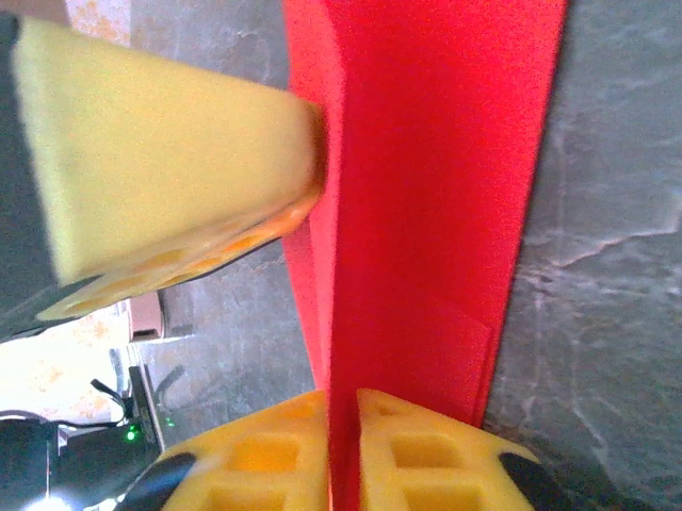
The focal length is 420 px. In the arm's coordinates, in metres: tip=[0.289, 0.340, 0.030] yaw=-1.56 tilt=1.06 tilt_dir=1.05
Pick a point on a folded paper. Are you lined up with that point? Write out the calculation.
Folded paper: at (425, 192)
Where the gripper would land, going straight down: (390, 397)
Gap right in the picture: about 0.018 m
Gap up in the picture: about 0.048 m
Picture right, in the arm's axes = (cos(yaw), sin(yaw)) = (cos(-1.56), sin(-1.56)) = (0.011, -1.000)
Picture up, in the arm's axes = (-sin(yaw), cos(yaw)) = (1.000, 0.011)
Move = gap right * picture right + gap up * picture up = 0.018 * (0.011, -1.000) + 0.048 * (1.000, 0.011) = (0.048, -0.017) m
New position = tip + move = (0.289, 0.340) + (0.048, -0.017) = (0.337, 0.323) m
Distance to move = sqrt(0.048^2 + (-0.017)^2) = 0.051 m
Lined up (within 0.02 m)? 0.051 >= 0.02, so no
